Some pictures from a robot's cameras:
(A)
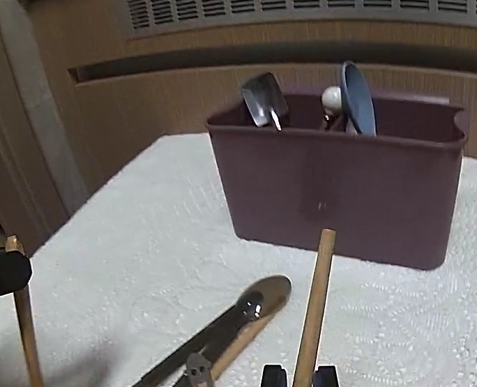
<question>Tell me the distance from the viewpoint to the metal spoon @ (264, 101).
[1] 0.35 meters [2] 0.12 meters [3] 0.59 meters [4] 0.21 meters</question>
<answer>1</answer>
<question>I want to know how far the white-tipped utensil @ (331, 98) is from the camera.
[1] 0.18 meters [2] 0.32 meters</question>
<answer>2</answer>
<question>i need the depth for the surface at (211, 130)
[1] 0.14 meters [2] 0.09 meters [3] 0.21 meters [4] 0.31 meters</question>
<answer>4</answer>
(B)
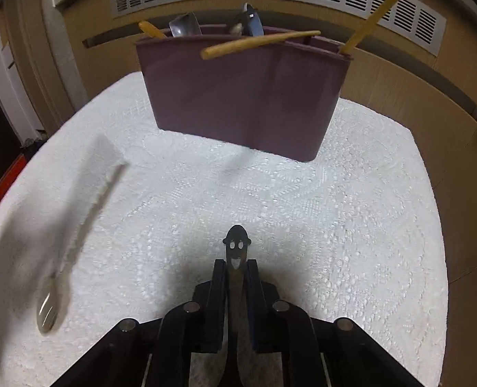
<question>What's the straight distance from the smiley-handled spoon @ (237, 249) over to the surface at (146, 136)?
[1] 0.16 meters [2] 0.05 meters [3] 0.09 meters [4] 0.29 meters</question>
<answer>1</answer>
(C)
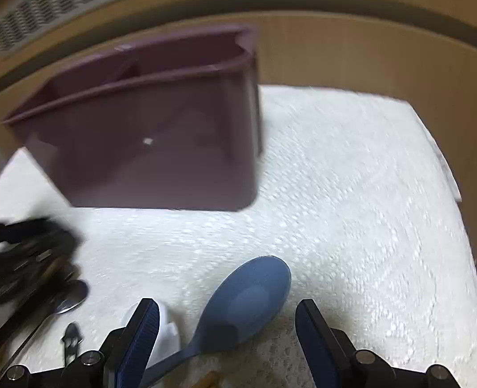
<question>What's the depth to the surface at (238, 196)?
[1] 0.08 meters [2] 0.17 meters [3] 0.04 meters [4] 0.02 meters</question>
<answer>2</answer>
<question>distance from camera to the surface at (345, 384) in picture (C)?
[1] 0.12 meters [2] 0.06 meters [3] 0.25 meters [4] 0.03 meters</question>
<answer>2</answer>
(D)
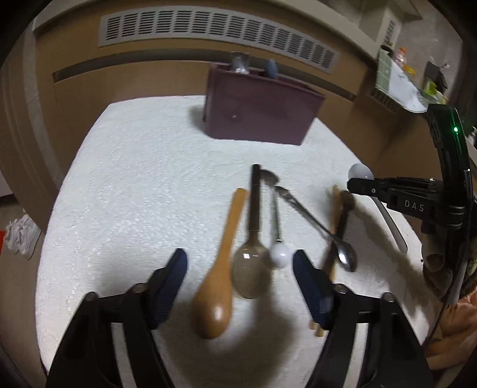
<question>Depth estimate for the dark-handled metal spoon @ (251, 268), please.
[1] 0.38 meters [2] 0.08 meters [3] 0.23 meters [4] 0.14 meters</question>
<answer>4</answer>
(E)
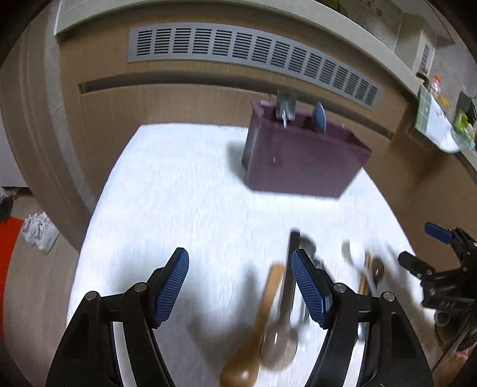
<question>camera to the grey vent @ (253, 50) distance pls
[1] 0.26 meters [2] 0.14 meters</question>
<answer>1</answer>
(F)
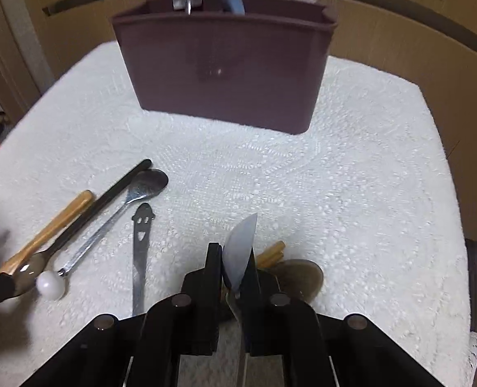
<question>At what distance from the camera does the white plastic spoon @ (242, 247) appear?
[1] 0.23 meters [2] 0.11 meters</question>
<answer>2</answer>
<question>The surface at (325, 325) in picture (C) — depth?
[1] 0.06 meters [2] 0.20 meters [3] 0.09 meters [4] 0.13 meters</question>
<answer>3</answer>
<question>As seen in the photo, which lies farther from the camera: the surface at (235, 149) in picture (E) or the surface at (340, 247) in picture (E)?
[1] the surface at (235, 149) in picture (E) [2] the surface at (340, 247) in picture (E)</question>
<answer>1</answer>
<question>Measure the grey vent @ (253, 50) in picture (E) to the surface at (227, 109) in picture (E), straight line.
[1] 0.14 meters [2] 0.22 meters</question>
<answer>1</answer>
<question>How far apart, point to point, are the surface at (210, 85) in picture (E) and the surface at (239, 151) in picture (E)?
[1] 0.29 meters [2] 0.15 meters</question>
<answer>2</answer>
